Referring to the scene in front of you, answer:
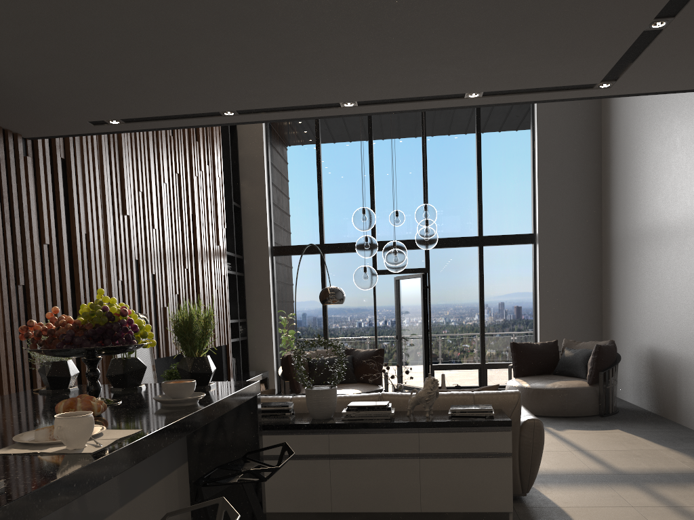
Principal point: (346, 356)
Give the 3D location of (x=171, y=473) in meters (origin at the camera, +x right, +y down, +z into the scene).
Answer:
(-0.65, 0.43, 2.20)

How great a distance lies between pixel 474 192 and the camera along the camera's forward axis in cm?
954

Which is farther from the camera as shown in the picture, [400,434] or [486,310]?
[486,310]

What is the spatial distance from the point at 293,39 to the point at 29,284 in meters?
2.44

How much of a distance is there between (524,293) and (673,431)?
3.80 meters

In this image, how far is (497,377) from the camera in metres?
9.72

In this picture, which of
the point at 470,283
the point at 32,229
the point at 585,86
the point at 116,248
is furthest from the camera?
the point at 470,283

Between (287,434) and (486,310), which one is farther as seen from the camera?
(486,310)

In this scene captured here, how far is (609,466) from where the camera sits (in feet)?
16.7

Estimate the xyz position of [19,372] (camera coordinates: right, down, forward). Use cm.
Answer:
(-211, 11, 383)

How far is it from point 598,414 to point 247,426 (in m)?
6.19

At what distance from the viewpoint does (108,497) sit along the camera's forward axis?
1.75 metres

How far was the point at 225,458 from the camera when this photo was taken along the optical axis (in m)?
2.35

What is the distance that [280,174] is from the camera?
387 inches

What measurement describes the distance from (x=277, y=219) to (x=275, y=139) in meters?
1.30

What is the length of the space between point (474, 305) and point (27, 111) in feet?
24.2

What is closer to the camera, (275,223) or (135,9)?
(135,9)

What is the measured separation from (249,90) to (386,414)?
209cm

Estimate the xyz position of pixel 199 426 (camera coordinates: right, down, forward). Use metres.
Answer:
(-0.42, 0.20, 1.68)

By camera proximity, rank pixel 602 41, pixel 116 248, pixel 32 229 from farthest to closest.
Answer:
pixel 116 248 > pixel 32 229 > pixel 602 41

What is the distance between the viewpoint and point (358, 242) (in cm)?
623

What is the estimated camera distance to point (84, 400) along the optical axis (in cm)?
158

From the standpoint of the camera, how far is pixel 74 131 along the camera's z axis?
3.87 m
